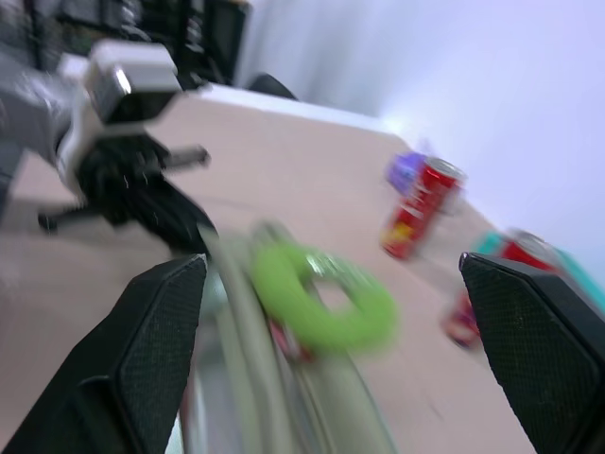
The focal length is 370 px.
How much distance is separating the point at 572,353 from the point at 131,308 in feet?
0.256

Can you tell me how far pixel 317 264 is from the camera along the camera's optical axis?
6.99 inches

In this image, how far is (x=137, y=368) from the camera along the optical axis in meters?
0.063

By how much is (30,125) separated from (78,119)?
0.210ft

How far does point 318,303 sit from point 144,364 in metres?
0.102

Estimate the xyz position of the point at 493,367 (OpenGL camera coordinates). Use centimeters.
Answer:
(4.6, -3.3, -8.7)

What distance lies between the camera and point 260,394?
15.2 centimetres

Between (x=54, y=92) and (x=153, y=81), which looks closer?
(x=153, y=81)

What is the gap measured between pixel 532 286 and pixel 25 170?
20.17 inches

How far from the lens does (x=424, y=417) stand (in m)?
0.338

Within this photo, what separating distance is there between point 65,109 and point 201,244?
5.22 inches

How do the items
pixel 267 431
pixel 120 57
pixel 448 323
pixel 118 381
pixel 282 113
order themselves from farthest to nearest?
pixel 282 113
pixel 448 323
pixel 120 57
pixel 267 431
pixel 118 381

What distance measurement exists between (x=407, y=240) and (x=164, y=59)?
1.291 feet

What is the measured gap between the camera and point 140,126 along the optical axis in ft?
0.782

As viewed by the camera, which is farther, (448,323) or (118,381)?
(448,323)

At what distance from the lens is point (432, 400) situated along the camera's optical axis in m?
0.355

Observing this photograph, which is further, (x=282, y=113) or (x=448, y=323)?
(x=282, y=113)

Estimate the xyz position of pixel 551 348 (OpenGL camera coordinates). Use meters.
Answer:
(0.046, -0.022, -0.067)

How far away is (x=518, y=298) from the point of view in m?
0.077

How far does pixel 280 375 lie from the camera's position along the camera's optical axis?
155 mm

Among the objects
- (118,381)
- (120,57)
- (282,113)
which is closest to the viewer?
(118,381)

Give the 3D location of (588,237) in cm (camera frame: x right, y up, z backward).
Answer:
(43.1, -1.7, -54.9)

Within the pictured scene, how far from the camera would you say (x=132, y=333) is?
64 mm
